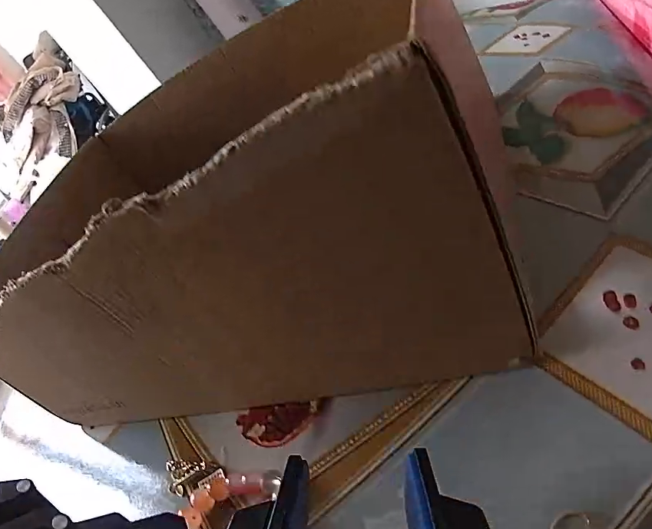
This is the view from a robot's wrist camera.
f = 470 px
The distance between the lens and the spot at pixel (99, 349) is 186 millimetres.
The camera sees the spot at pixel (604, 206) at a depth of 177 millimetres.
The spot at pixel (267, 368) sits 175 millimetres from the camera.
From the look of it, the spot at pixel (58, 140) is 1819 millimetres from the camera.
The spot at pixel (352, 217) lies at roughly 115 millimetres from the camera.
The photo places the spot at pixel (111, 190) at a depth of 366 millimetres.
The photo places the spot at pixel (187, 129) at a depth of 349 millimetres.
